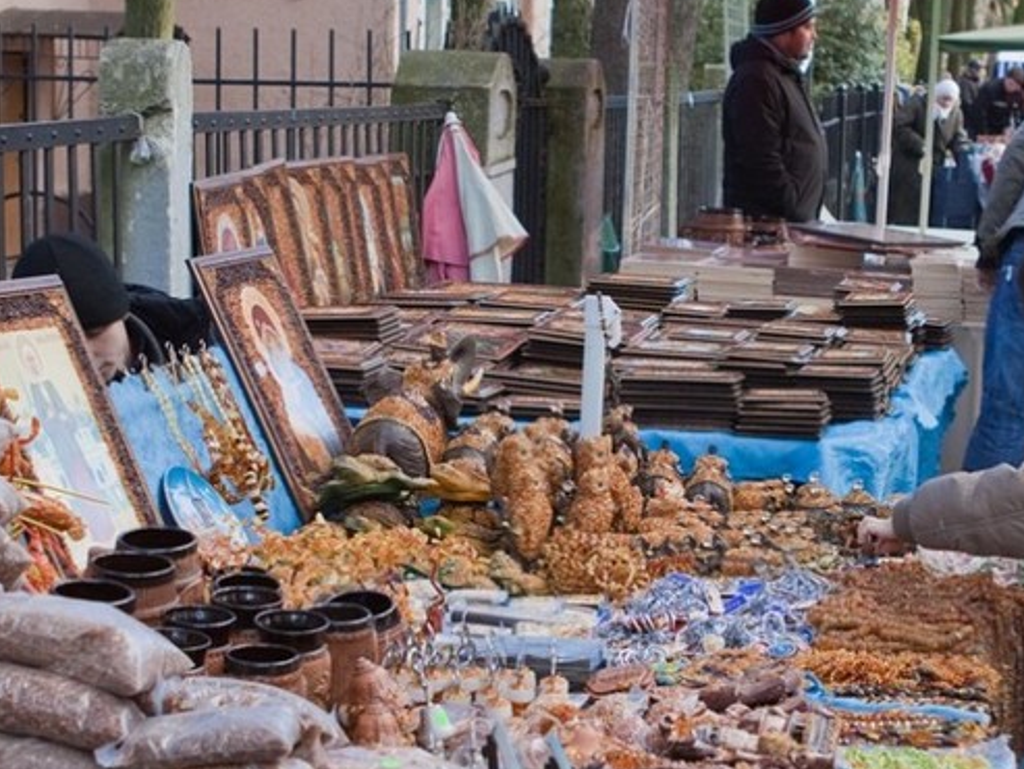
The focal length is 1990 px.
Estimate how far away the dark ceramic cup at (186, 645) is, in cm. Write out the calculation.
Edge pixels: (164, 628), (203, 666)
Physical size ~ 9.4 cm
Size in pixels = sqrt((203 - 164)**2 + (666 - 628)**2) = 54 px
Distance from the camera = focal length * physical size / size in pixels = 1990 * 9.4 / 54 = 346.4 cm
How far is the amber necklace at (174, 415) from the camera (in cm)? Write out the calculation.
Edge pixels: (182, 358), (199, 473)
Physical size ~ 28.4 cm
Size in pixels = sqrt((199 - 182)**2 + (473 - 358)**2) = 116 px
Distance from the camera = focal length * physical size / size in pixels = 1990 * 28.4 / 116 = 487.2 cm
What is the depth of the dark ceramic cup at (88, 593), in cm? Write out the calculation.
Edge pixels: (55, 585), (135, 604)
Physical size ~ 14.4 cm
Size in pixels = sqrt((135 - 55)**2 + (604 - 585)**2) = 82 px
Distance from the camera = focal length * physical size / size in pixels = 1990 * 14.4 / 82 = 349.5 cm
